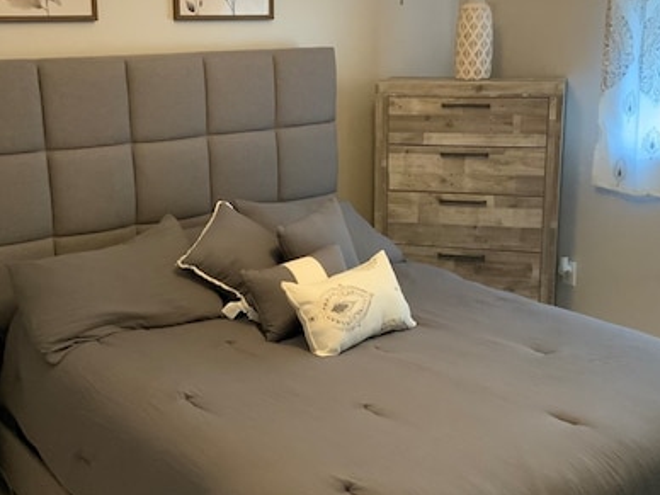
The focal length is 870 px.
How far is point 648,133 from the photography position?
3.64 meters

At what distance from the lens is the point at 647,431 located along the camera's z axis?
2156 millimetres

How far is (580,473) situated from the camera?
1.99 meters

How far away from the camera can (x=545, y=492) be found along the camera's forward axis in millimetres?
1923

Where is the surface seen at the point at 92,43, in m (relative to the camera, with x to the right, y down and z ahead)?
(-0.90, -0.78, 3.23)

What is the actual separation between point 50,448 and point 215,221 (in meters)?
0.99

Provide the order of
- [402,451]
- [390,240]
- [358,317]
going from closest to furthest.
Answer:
[402,451]
[358,317]
[390,240]

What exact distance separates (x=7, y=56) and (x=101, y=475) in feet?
5.18

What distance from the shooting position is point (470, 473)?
1932mm

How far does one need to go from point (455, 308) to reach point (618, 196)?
4.07 ft

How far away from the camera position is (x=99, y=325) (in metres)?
2.75

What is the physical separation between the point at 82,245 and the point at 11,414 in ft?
2.10

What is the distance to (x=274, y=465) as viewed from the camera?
1.94m

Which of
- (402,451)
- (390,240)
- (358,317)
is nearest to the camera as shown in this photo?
(402,451)

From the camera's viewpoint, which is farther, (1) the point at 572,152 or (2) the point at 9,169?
(1) the point at 572,152

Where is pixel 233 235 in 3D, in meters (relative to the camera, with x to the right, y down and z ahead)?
(-0.34, -0.04, 3.08)

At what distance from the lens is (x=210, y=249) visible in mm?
3026

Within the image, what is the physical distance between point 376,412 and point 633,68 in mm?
2160

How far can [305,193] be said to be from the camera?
376cm

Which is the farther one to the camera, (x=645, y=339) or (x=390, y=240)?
(x=390, y=240)

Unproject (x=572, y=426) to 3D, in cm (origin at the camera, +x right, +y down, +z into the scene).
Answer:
(59, 43, 216)

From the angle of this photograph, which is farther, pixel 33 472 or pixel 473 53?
pixel 473 53

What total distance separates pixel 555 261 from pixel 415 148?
0.78 m
